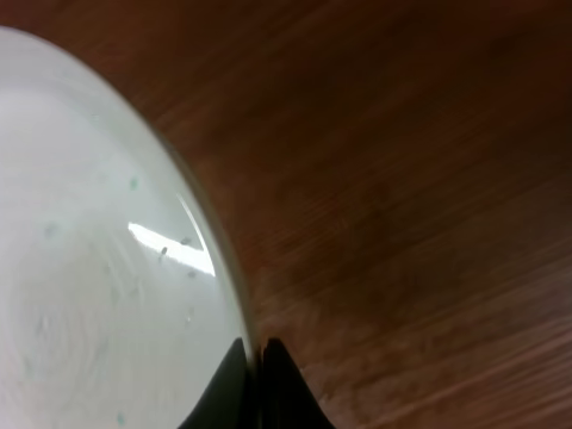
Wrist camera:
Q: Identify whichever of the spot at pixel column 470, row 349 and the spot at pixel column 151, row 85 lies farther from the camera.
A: spot at pixel column 151, row 85
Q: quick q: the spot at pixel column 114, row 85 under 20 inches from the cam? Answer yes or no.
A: Yes
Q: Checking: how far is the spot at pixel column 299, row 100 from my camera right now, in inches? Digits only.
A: 10.9
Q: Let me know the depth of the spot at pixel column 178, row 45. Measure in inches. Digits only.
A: 11.6
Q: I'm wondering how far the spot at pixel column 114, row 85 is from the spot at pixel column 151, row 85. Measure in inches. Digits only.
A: 1.3
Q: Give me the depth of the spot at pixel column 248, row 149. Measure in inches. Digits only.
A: 11.2
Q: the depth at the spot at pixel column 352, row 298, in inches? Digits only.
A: 10.6
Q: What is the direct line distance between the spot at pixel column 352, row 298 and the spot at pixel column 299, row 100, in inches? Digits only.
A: 5.6
